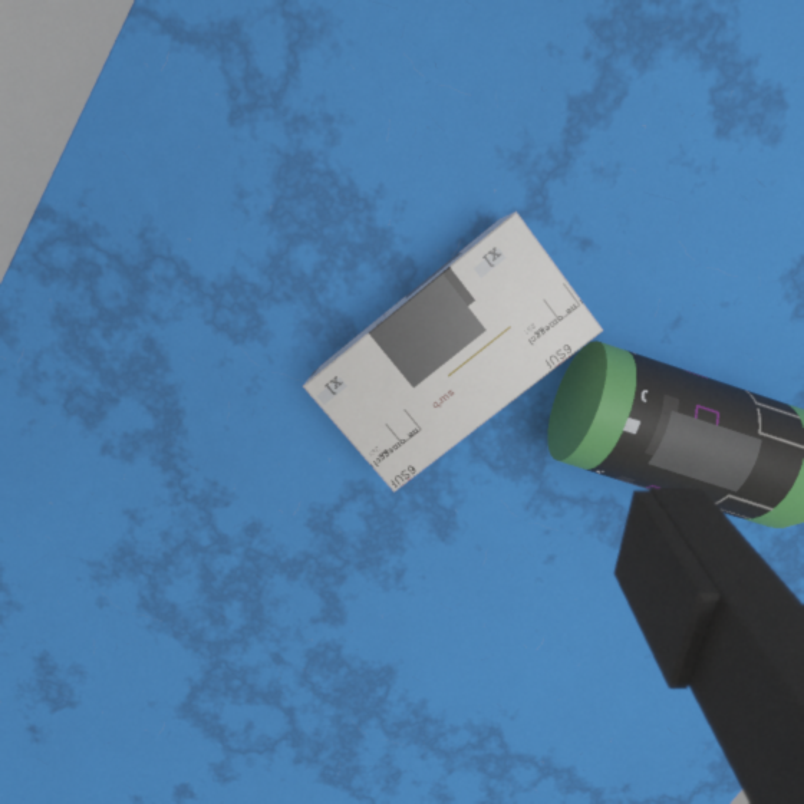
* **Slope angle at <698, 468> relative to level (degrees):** 17
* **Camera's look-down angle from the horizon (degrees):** 78
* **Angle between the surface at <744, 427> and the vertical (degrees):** 60
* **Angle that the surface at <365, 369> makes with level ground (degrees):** 0
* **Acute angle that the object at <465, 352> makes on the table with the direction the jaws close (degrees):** 40
